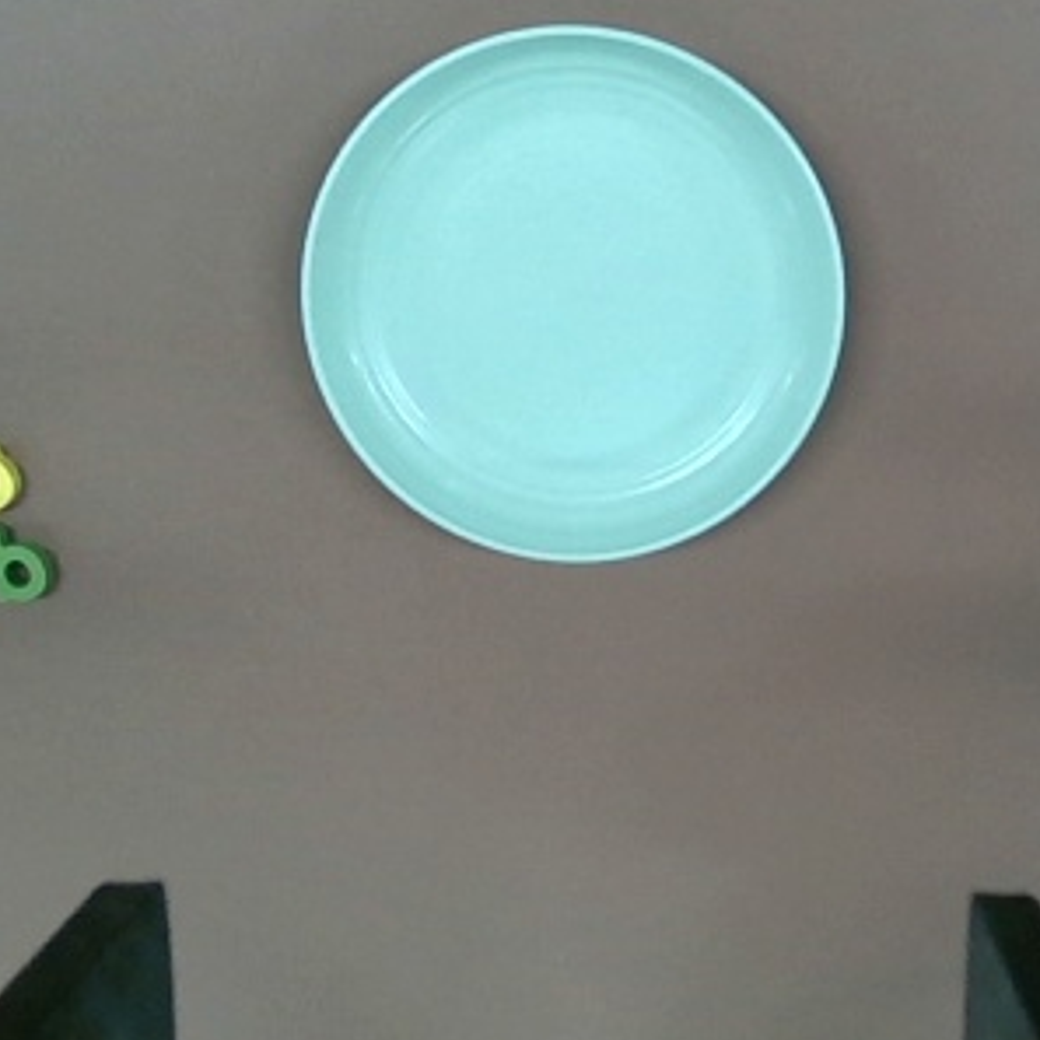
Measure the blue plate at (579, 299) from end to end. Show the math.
True span ~ 19.8 cm
Edge pixels: (302, 292), (842, 292)
Span in the image = 842 - 302 = 540 px
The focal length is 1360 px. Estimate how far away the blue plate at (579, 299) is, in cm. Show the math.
Distance = focal length * true span / span in the image = 1360 * 19.8 / 540 = 49.9 cm
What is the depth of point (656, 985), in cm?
60.1
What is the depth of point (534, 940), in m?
0.595
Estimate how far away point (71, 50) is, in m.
0.497
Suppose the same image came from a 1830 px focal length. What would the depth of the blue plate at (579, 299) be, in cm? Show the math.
Distance = focal length * true span / span in the image = 1830 * 19.8 / 540 = 67.1 cm
